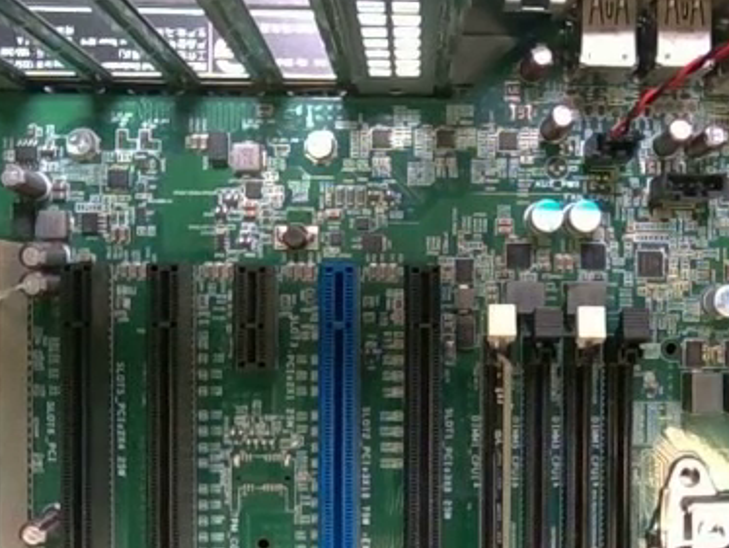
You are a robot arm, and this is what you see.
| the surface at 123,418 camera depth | 19.5 cm. |
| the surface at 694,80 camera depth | 18.9 cm. |
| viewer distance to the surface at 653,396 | 18.7 cm. |
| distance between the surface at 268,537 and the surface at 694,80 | 15.8 cm. |
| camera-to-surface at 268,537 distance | 19.2 cm. |
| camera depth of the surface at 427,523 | 18.7 cm. |
